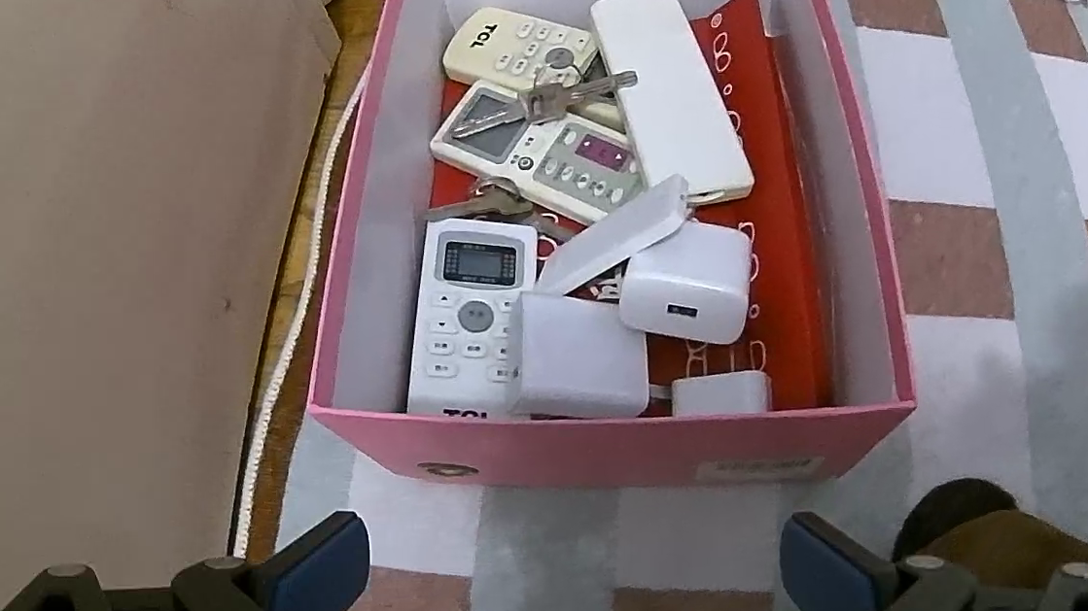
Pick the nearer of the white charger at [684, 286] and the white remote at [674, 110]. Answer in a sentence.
Looking at the white charger at [684, 286] and the white remote at [674, 110], the camera sits closer to the white charger.
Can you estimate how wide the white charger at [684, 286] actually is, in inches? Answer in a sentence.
From the image, the width of the white charger at [684, 286] is estimated at 2.0 in.
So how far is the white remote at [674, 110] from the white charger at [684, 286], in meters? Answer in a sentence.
The actual distance between the white remote at [674, 110] and the white charger at [684, 286] is close to 0.107 m.
